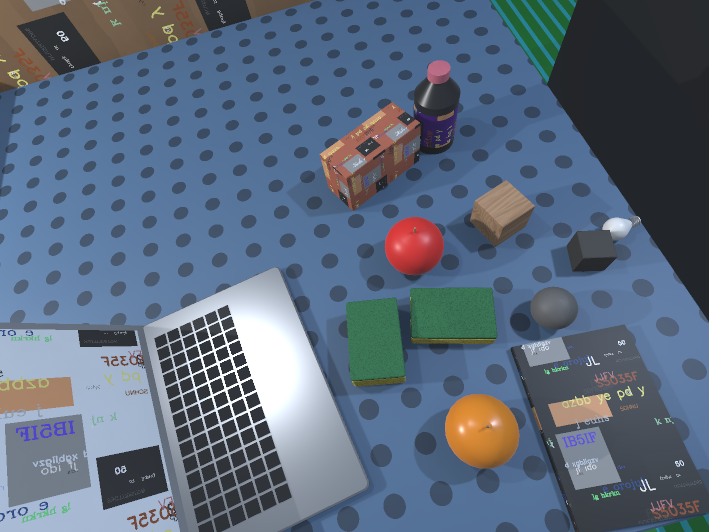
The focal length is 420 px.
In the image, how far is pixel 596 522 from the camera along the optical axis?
1.418 ft

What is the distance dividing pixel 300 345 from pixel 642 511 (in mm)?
413

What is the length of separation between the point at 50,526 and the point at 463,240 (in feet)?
1.877

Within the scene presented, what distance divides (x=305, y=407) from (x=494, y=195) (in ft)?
1.217

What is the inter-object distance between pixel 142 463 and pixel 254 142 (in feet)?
1.715

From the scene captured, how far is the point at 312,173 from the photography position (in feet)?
2.270

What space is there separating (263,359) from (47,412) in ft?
0.785

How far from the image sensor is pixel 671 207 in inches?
38.27

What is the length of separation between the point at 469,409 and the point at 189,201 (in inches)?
21.14

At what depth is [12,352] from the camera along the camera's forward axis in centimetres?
45.0

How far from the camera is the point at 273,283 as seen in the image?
0.595m

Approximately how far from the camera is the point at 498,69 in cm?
74.9

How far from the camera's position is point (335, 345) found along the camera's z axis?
55.7 centimetres

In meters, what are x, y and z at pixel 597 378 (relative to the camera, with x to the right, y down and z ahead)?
(0.284, 0.132, 0.495)

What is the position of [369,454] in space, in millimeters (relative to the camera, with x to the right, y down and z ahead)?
(17, 224, 492)

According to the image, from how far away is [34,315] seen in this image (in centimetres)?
62.9

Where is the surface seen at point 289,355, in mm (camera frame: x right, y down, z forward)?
(-86, 118, 545)

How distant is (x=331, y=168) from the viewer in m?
0.601
